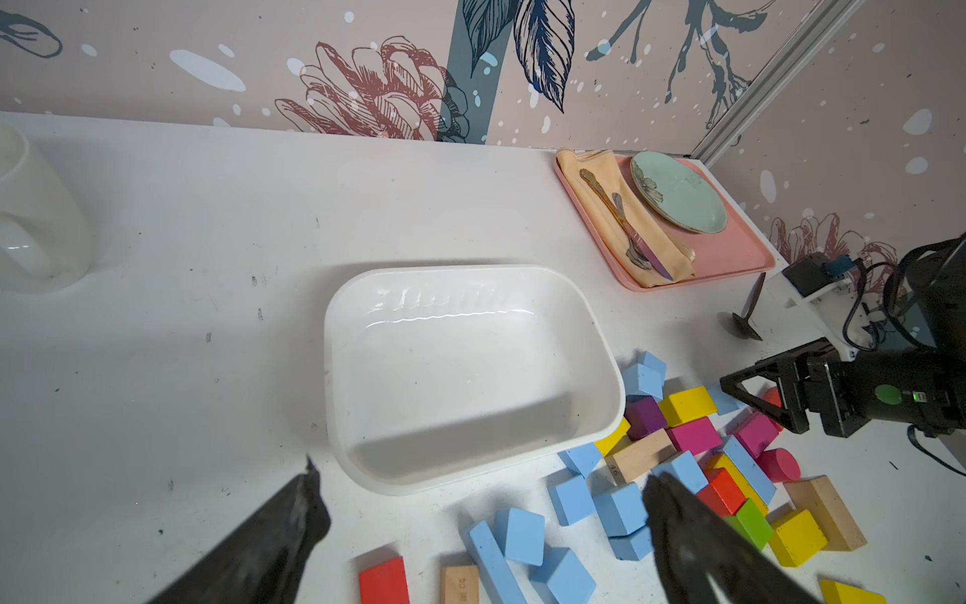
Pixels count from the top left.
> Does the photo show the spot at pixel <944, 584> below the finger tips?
Yes
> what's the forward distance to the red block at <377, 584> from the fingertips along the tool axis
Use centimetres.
5.6 centimetres
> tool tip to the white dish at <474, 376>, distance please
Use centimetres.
23.9 centimetres
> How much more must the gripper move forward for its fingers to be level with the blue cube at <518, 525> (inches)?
3.6 inches
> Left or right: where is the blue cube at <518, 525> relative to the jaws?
Right
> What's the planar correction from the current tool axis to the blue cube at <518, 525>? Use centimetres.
2.8 centimetres to the right, 16.9 centimetres down
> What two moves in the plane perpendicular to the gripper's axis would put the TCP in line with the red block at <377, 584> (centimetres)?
6.8 centimetres to the left, 17.1 centimetres down
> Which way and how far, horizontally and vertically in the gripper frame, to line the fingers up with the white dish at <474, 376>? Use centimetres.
0.6 centimetres to the left, 12.9 centimetres down
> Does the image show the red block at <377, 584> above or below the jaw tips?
Below
